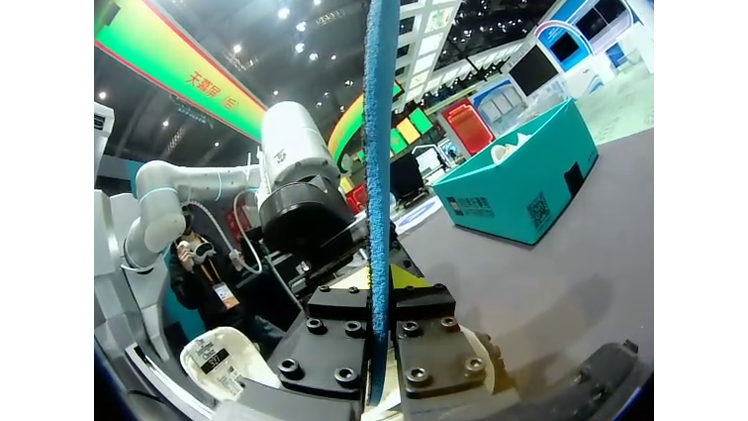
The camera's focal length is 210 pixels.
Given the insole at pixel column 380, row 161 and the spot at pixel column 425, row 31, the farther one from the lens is the spot at pixel column 425, row 31.
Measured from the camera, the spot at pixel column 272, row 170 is 0.24 metres away.
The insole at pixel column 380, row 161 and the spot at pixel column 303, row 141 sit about 0.22 metres from each other.
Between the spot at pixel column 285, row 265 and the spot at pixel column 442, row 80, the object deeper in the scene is the spot at pixel column 442, row 80.
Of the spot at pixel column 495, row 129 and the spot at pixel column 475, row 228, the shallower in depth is the spot at pixel column 475, row 228.
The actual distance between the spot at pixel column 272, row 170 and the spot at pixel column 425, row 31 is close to 8.20 metres.
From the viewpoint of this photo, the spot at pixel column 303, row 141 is 0.25 metres away.
